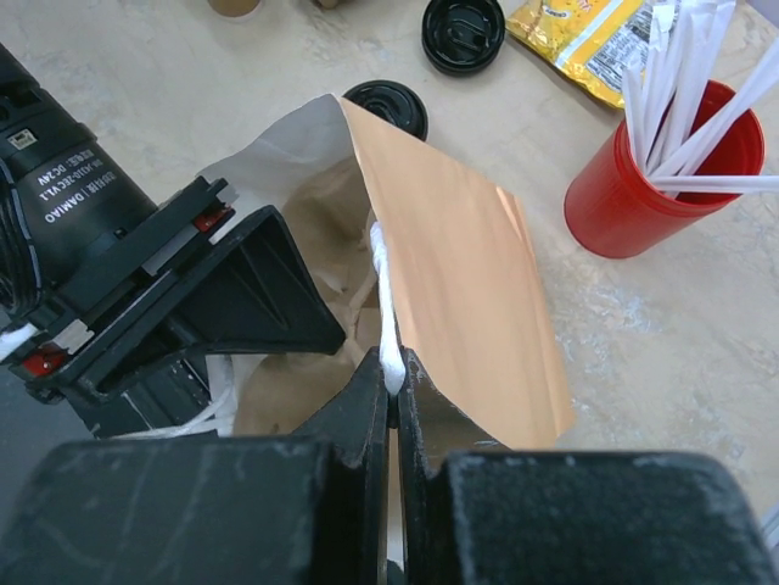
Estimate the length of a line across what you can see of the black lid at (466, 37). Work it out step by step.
Physical size ~ 8.6 cm
Endpoints: (422, 37), (503, 37)
Size in pixels = 503 - 422 = 81 px
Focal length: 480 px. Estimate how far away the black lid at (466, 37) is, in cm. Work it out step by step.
Distance from the camera = focal length * physical size / size in pixels = 480 * 8.6 / 81 = 51.0 cm
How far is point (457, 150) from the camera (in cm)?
52.4
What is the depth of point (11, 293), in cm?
15.8
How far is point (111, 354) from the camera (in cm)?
14.8
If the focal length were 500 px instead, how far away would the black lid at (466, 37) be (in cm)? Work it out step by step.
Distance from the camera = focal length * physical size / size in pixels = 500 * 8.6 / 81 = 53.1 cm
